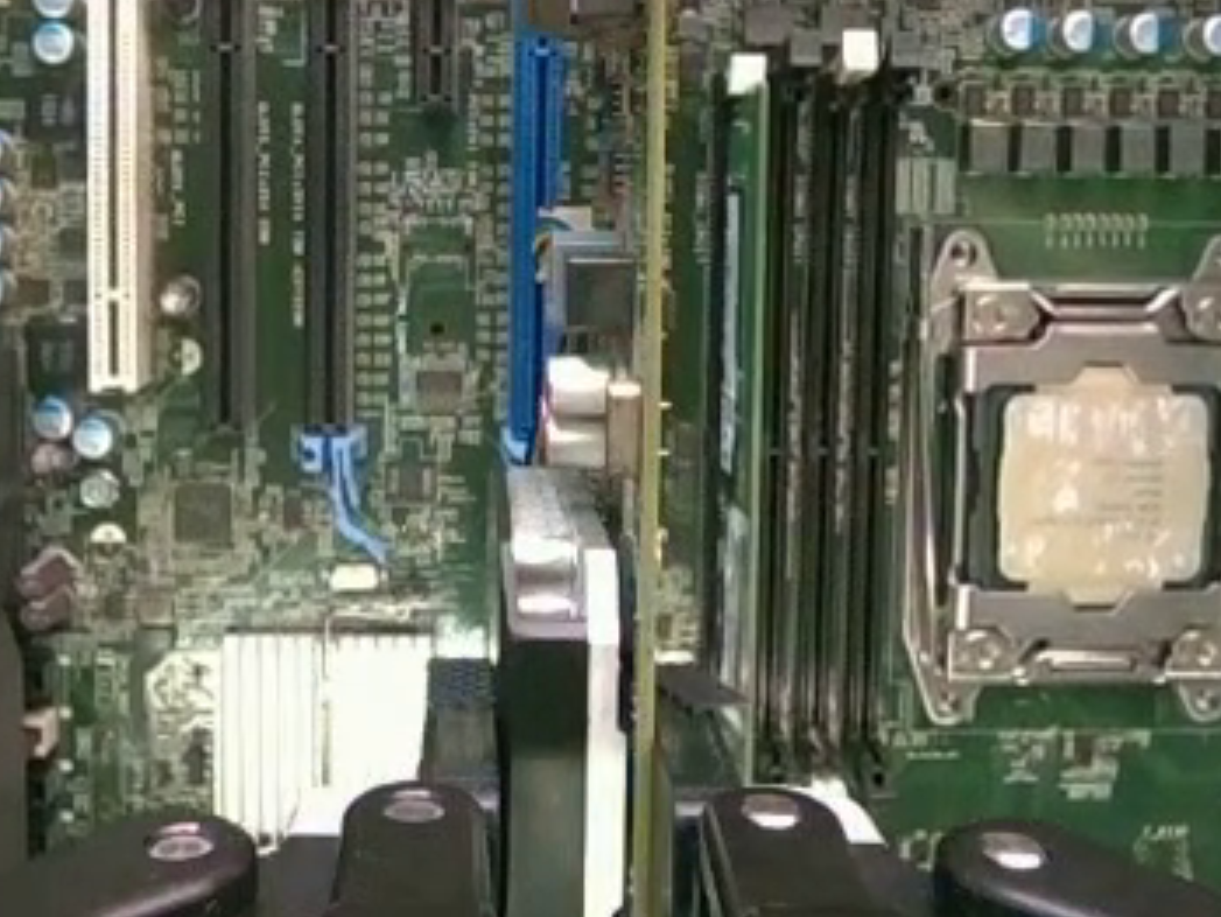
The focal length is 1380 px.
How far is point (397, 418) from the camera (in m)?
0.280
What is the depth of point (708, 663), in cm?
28.2
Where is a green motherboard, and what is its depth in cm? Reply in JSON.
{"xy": [176, 540], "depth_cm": 27.9}
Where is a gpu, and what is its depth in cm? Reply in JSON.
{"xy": [561, 642], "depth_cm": 12.7}
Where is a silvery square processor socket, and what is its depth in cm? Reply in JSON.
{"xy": [1100, 488], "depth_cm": 27.8}
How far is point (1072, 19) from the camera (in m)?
0.271
